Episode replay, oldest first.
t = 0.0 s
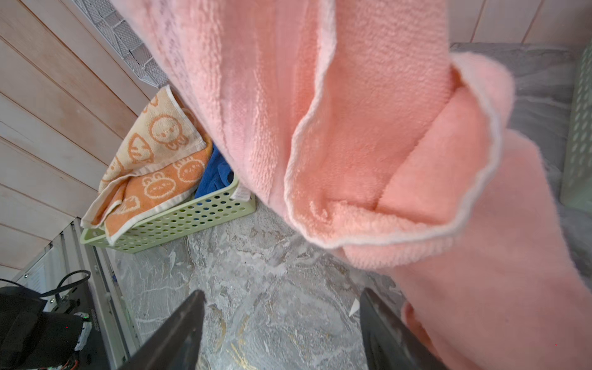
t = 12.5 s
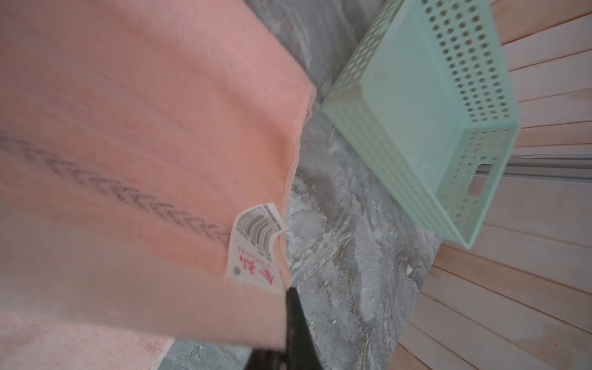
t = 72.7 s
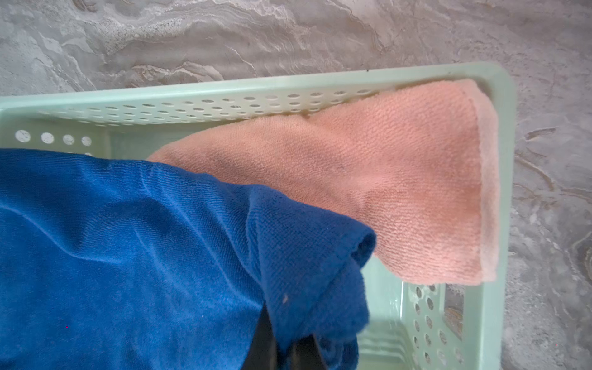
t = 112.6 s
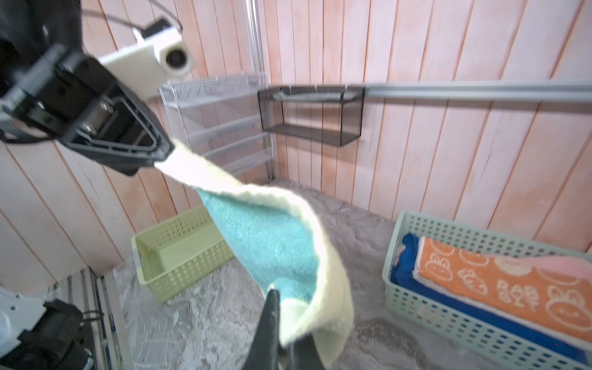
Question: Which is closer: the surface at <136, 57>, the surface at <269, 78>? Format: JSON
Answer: {"value": "surface at <136, 57>"}

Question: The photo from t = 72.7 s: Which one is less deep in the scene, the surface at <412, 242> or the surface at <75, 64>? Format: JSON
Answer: {"value": "surface at <412, 242>"}

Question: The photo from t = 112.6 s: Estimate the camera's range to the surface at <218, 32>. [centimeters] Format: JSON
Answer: {"value_cm": 70.0}

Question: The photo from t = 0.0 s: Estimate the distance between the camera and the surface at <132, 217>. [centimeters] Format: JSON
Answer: {"value_cm": 30.3}

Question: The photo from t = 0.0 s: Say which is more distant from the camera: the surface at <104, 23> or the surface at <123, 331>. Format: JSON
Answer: {"value": "surface at <104, 23>"}

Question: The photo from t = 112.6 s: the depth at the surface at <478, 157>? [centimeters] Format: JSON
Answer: {"value_cm": 51.1}

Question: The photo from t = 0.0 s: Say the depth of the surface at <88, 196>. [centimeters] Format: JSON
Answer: {"value_cm": 50.6}

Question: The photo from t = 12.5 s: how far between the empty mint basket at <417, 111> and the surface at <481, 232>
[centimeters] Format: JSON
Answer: {"value_cm": 32.4}

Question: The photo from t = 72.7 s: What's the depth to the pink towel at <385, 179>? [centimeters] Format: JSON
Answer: {"value_cm": 14.3}

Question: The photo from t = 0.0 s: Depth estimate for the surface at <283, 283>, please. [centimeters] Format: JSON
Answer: {"value_cm": 27.4}

